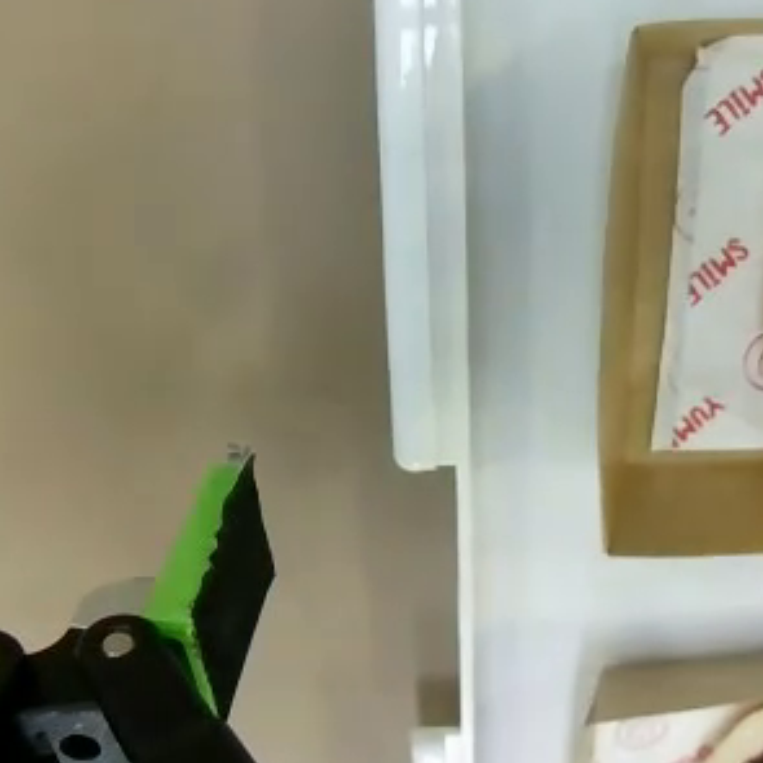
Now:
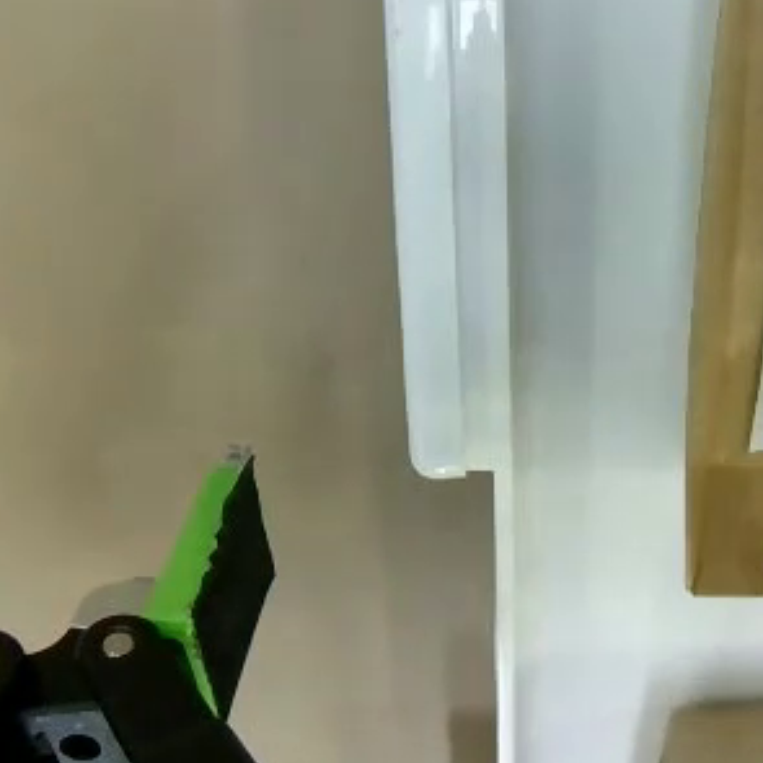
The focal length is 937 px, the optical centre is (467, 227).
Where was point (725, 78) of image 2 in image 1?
[623, 172]
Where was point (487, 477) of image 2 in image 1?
[451, 471]
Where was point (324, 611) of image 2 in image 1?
[315, 590]
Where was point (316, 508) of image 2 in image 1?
[311, 502]
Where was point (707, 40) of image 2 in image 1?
[612, 141]
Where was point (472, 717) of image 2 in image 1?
[438, 681]
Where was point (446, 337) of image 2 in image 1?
[420, 361]
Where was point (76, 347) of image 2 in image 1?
[118, 375]
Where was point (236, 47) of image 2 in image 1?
[257, 143]
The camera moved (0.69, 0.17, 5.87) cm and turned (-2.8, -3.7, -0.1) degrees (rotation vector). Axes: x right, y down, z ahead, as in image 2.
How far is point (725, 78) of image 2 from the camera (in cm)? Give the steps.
Same point in image 1: (623, 172)
Lens distortion: too large to triangulate
Estimated depth ≈ 15.0 cm
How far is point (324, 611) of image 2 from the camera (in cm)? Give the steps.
Same point in image 1: (315, 590)
Lens distortion: too large to triangulate
Estimated depth ≈ 21.8 cm
